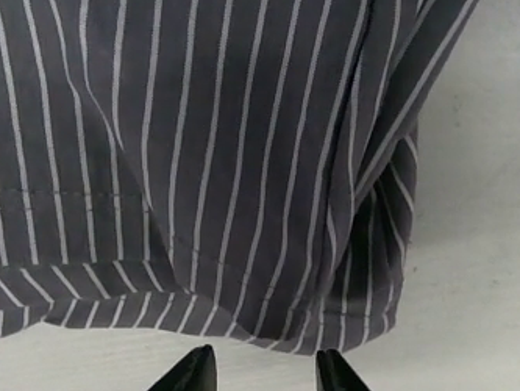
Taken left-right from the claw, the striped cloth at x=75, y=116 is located 1.6 inches left.
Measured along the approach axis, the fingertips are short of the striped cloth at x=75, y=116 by 1.2 inches.
